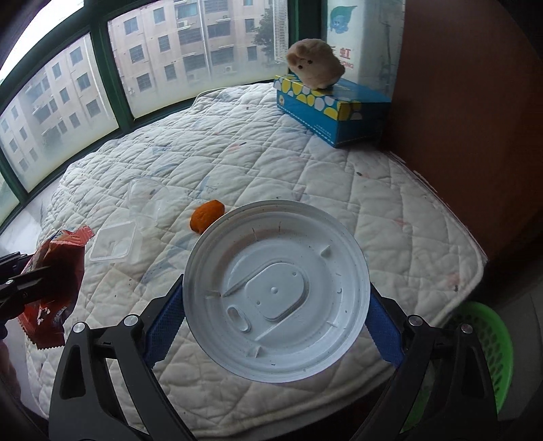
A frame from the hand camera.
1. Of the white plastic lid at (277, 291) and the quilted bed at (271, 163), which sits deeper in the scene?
The quilted bed is more distant.
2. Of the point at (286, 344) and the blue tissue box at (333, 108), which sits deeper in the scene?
The blue tissue box at (333, 108) is more distant.
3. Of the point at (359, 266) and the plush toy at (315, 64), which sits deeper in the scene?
The plush toy at (315, 64) is more distant.
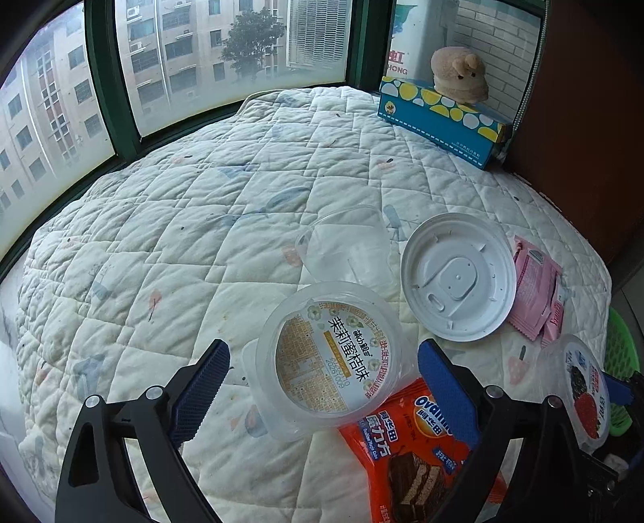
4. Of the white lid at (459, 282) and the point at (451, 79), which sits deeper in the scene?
The point at (451, 79) is more distant.
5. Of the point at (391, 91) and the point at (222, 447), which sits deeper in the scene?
The point at (391, 91) is more distant.
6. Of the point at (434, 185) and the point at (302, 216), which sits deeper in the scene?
The point at (434, 185) is more distant.
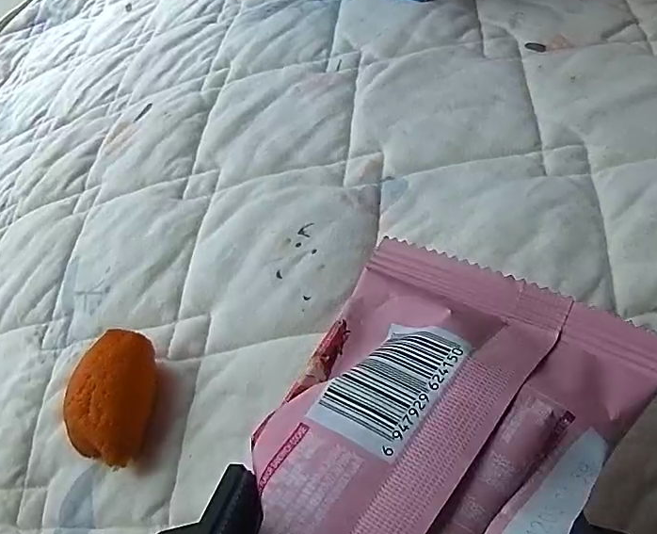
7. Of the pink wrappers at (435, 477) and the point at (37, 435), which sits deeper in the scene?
The point at (37, 435) is more distant.
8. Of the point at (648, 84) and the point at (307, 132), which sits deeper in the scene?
The point at (307, 132) is more distant.
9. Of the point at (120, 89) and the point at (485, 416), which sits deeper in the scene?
The point at (120, 89) is more distant.
